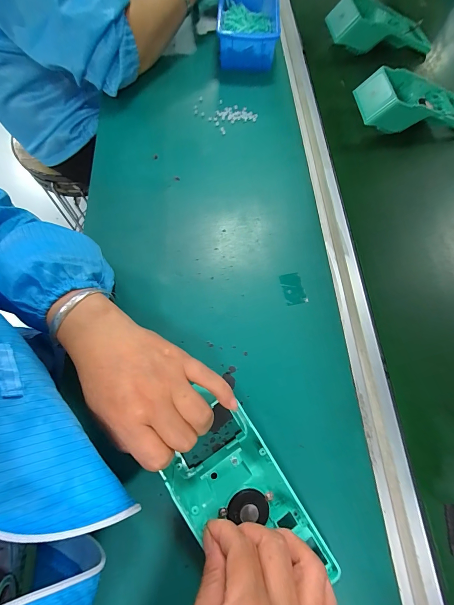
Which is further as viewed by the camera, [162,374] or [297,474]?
[297,474]

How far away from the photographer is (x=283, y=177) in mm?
388

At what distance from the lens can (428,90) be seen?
0.45 metres

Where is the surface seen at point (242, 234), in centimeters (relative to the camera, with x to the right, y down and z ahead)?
(2.0, -8.6, 36.0)

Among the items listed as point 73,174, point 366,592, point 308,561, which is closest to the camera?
point 308,561

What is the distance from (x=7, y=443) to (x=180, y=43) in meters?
0.64

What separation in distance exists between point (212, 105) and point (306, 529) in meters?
0.55

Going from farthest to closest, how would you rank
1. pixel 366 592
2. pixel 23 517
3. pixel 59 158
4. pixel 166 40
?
pixel 59 158 → pixel 166 40 → pixel 366 592 → pixel 23 517

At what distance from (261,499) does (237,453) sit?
40 millimetres

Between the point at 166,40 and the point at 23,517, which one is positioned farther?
the point at 166,40

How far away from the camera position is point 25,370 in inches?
7.89

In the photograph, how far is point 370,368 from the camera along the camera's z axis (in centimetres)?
31.4

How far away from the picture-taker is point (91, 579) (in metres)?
0.18

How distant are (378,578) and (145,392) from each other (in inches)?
10.07

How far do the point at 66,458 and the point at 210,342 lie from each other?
0.16 metres

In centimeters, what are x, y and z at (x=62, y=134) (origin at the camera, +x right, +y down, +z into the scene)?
(-33.9, -34.7, 58.8)

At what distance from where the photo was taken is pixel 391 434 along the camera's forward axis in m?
0.29

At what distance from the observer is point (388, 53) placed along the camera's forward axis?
512mm

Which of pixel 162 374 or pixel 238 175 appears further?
pixel 238 175

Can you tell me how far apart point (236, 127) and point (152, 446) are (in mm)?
445

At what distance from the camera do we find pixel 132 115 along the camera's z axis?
443 mm

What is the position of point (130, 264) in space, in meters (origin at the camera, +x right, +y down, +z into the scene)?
(-0.116, -0.046, 0.344)

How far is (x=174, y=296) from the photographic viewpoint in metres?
0.33
